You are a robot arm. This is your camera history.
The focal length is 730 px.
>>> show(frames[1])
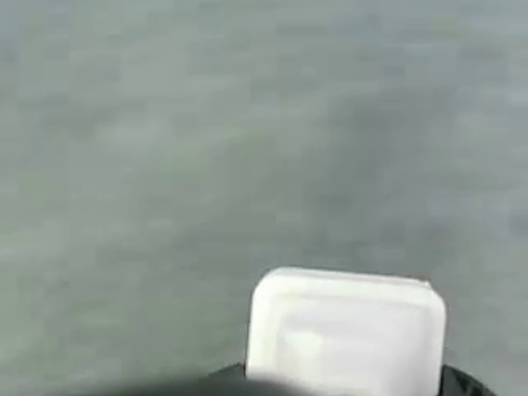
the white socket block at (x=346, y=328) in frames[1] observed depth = 11.8 cm
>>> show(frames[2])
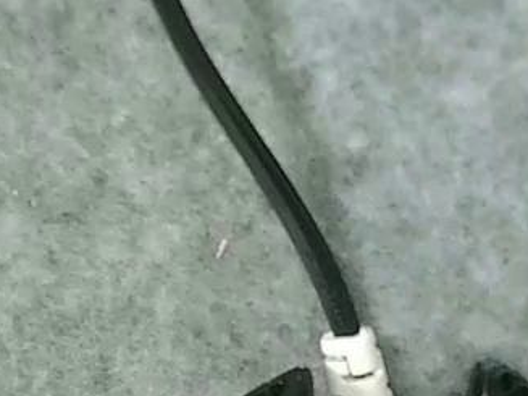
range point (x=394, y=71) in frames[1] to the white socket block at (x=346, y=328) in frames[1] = 16.9 cm
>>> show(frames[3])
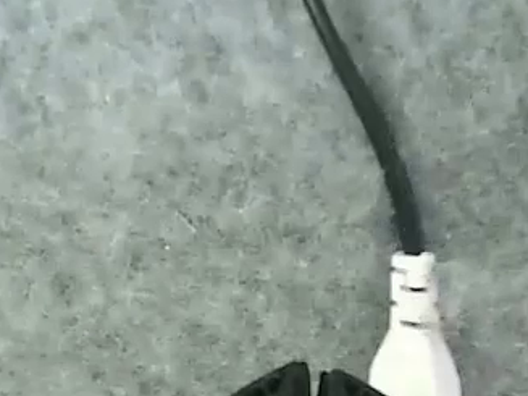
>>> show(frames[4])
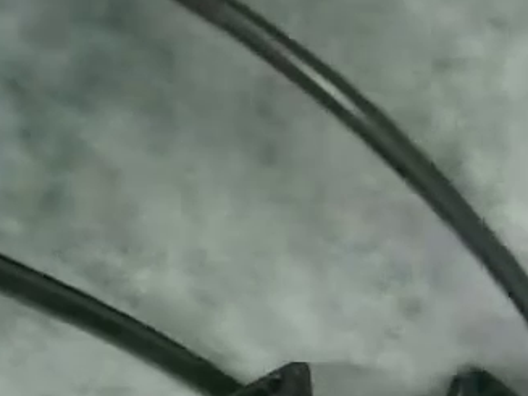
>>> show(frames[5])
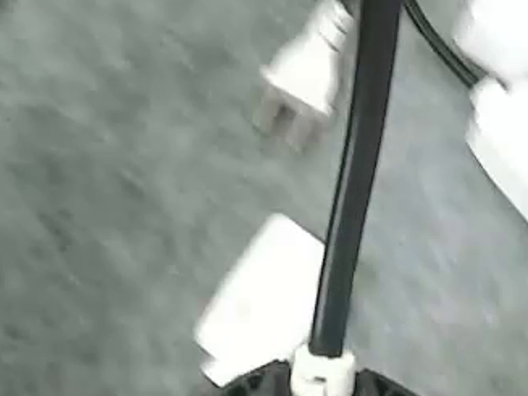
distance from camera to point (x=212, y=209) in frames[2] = 11.7 cm
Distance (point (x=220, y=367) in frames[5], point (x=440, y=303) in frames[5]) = 8.0 cm
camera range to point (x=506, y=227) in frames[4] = 10.3 cm
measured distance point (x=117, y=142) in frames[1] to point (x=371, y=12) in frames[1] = 10.5 cm
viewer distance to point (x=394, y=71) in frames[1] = 26.8 cm
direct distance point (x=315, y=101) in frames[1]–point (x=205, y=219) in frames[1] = 5.8 cm
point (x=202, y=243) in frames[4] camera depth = 11.3 cm
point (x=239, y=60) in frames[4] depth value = 10.1 cm
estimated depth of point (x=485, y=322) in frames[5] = 25.0 cm
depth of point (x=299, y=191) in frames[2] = 10.9 cm
